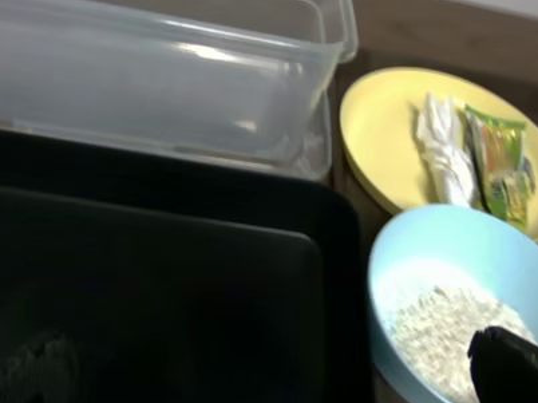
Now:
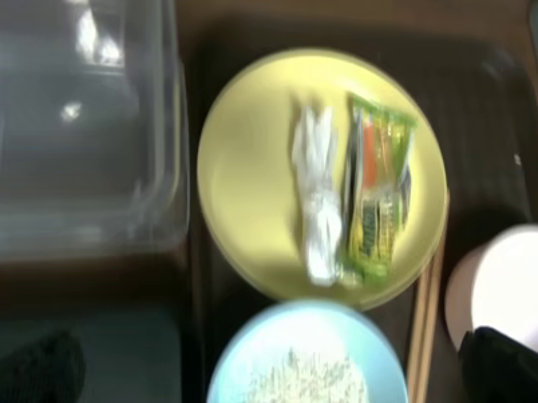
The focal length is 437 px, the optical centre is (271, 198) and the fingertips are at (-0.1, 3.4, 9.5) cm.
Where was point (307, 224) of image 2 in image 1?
[440, 175]
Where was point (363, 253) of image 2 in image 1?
[497, 212]
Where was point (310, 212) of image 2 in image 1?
[442, 164]
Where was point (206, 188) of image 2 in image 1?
[347, 138]
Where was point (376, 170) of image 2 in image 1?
[494, 160]
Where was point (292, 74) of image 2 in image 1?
[410, 85]
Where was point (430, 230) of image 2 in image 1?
out of view
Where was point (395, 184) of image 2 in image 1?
[515, 168]
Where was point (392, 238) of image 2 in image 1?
[524, 204]
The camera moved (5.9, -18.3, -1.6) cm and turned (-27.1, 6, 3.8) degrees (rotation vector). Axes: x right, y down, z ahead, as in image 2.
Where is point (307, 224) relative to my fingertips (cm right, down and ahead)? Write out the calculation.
Same point in image 1: (440, 175)
Lens distortion: small
Without the rotation = (440, 175) rotated by (27.1, -6, -3.8) degrees = (401, -62)
Disparity in y = -62 − 224 = -286 px
Pixels from centre = -62 − 198 = -260 px
Depth = (focal length × move down − pixels from centre × move ahead) / disparity = (437 × (-18.3) − (-260) × (-1.6)) / (-286) = (-7997.1 − 416) / (-286) = -8413.1 / (-286) = 29.4 cm
Right of the camera = (x − centre x) × depth / focal length = (307 − 271) × 29.4 / 437 = 2.4 cm
Down from the camera = (y − centre y) × depth / focal length = (224 − 198) × 29.4 / 437 = 1.7 cm
From the fingertips = (right, down, depth) − fingertips = (2.4, 1.7, 29.4) − (-0.1, 3.4, 9.5) = (2.5, -1.7, 19.9) cm
Is that point where the fingertips would close? no
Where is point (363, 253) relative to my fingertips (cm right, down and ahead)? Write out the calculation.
Same point in image 1: (497, 212)
Lens distortion: small
Without the rotation = (497, 212) rotated by (27.1, -6, -3.8) degrees = (456, -19)
Disparity in y = -19 − 253 = -272 px
Pixels from centre = -19 − 198 = -217 px
Depth = (focal length × move down − pixels from centre × move ahead) / disparity = (437 × (-18.3) − (-217) × (-1.6)) / (-272) = (-7997.1 − 347.2) / (-272) = -8344.3 / (-272) = 30.7 cm
Right of the camera = (x − centre x) × depth / focal length = (363 − 271) × 30.7 / 437 = 6.5 cm
Down from the camera = (y − centre y) × depth / focal length = (253 − 198) × 30.7 / 437 = 3.9 cm
From the fingertips = (right, down, depth) − fingertips = (6.5, 3.9, 30.7) − (-0.1, 3.4, 9.5) = (6.6, 0.5, 21.2) cm
Is that point where the fingertips would close? no
